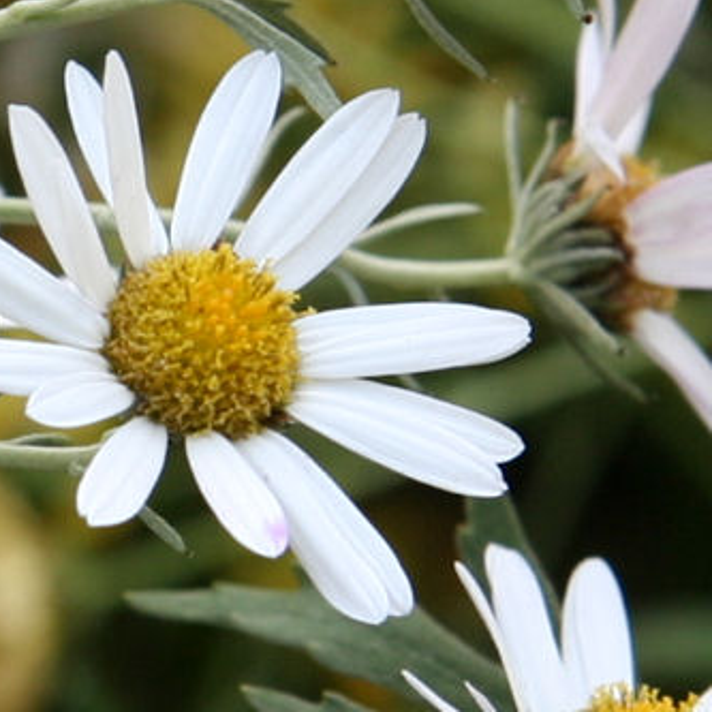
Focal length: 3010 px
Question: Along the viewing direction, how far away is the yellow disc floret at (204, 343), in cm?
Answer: 23.4 centimeters

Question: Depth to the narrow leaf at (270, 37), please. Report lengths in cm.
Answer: 22.2 centimeters

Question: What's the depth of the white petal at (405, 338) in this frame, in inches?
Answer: 8.9 inches

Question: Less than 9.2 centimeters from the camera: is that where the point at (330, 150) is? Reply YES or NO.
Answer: NO

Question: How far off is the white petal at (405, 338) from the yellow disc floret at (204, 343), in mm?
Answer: 17 millimeters

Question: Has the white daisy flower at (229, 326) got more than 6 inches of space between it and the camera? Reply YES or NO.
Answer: YES

